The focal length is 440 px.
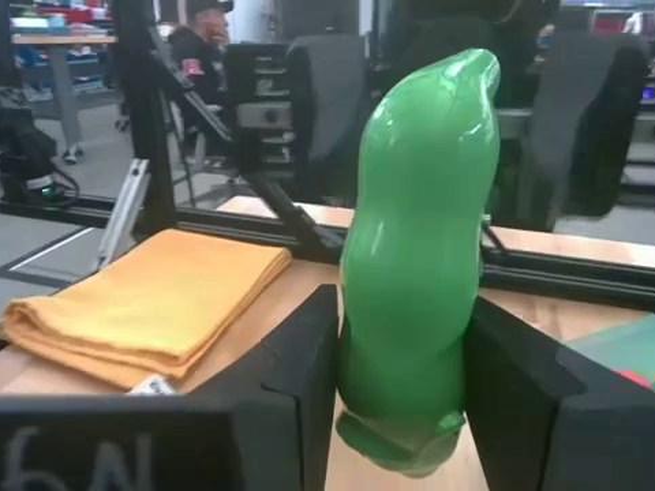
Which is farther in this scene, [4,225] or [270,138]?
[4,225]

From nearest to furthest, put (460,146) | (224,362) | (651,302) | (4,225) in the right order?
1. (460,146)
2. (224,362)
3. (651,302)
4. (4,225)

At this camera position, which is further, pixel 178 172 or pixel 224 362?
pixel 178 172

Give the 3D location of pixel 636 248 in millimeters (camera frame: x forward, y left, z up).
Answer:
(577, -420, -5)

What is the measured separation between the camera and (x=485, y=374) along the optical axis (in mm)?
78

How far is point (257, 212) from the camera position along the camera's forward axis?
2.130 feet

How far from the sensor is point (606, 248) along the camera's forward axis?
0.573 meters

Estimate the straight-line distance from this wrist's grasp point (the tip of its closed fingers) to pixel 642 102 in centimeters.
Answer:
11.9

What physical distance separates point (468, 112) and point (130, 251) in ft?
1.791

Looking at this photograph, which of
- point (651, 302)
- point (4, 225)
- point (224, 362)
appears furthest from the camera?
point (4, 225)

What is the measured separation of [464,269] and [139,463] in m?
0.059

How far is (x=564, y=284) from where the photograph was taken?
18.80 inches

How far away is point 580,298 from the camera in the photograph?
0.474m

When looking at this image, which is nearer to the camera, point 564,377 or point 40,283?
point 564,377

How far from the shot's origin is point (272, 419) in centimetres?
5.3

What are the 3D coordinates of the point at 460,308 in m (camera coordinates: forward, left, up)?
(0.080, -0.024, -0.012)

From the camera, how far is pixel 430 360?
3.17 inches

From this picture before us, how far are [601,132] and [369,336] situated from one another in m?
0.115

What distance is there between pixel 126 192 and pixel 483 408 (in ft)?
1.834

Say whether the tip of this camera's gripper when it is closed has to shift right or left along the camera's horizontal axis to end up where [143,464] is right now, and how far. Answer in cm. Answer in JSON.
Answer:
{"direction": "left", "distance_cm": 3.0}

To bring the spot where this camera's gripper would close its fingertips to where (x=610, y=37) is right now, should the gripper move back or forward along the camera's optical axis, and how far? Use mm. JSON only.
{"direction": "forward", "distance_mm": 22}

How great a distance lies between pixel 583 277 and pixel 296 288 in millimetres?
327

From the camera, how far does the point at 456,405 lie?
0.086 meters

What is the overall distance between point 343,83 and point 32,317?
36.2cm

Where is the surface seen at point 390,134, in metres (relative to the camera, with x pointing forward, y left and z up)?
(0.076, -0.011, 0.019)

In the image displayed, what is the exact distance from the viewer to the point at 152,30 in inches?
19.86

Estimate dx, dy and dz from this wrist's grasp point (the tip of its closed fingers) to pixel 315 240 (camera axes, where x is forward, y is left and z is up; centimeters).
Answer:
(44.1, 2.9, 2.3)
